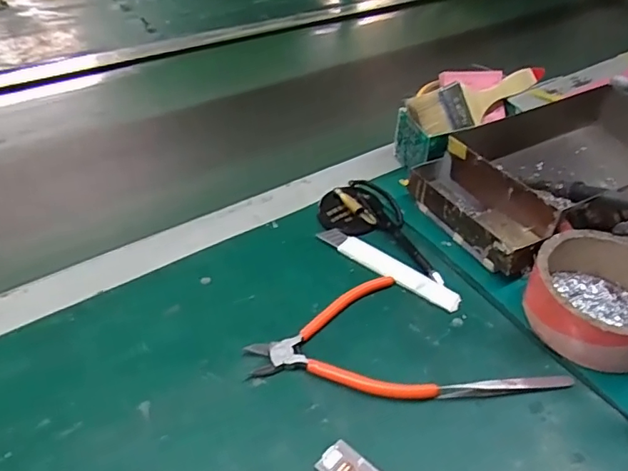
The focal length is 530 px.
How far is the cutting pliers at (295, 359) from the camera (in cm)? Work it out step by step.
Opposite edges: (245, 348), (439, 393)
Actual size across the view ~ 16.5 cm
Size in the image = sqrt((439 - 245)**2 + (393 - 348)**2) = 199 px
Distance from the camera = focal length * actual size / size in the image = 530 * 16.5 / 199 = 43.9 cm
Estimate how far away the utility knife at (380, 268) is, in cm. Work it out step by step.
Opposite edges: (322, 231), (458, 308)
Actual size across the view ~ 15.1 cm
Size in the image = sqrt((458 - 322)**2 + (308 - 231)**2) = 156 px
Distance from the camera = focal length * actual size / size in the image = 530 * 15.1 / 156 = 51.3 cm
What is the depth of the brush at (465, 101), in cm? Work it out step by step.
Opposite edges: (409, 113), (544, 74)
Actual size across the view ~ 16.8 cm
Size in the image = sqrt((544 - 409)**2 + (113 - 74)**2) = 141 px
Distance from the camera = focal length * actual size / size in the image = 530 * 16.8 / 141 = 63.1 cm
